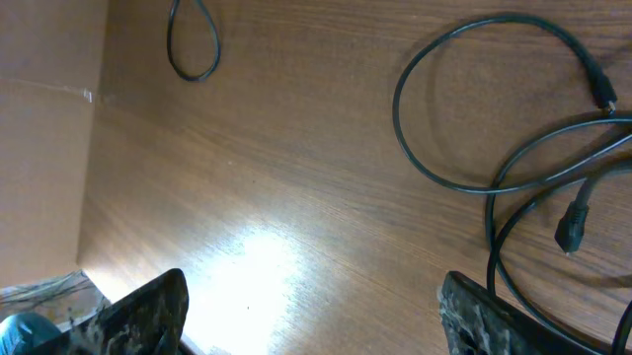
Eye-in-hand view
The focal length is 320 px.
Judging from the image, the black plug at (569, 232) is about 1.3 inches long.
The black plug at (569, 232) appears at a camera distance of 8.9 inches.
